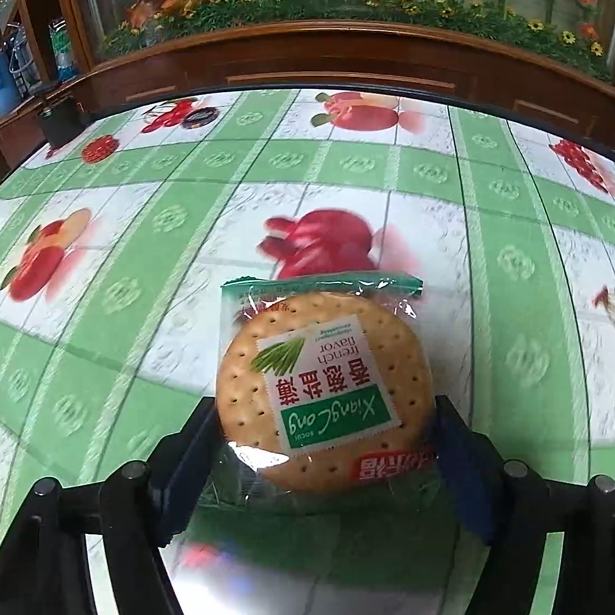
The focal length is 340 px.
Input: How wide is the round cracker pack where the fingers would close on it? Give it in meters. Leave out the unit.
Output: 0.07
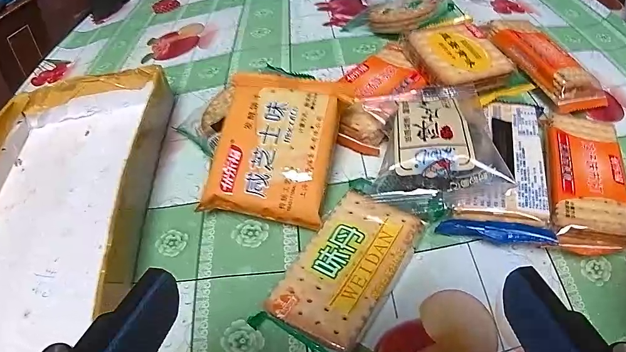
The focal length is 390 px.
Input: How wide is the orange cracker pack at [270, 167] where the fingers would close on it? Give it in meters. Leave out the unit.
Output: 0.07
